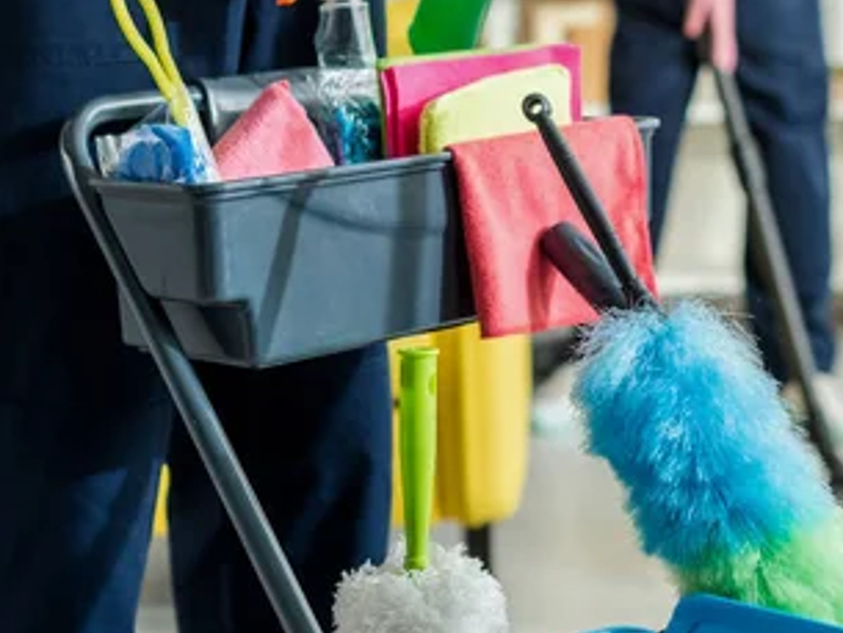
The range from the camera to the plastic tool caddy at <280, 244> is 2.2 m.
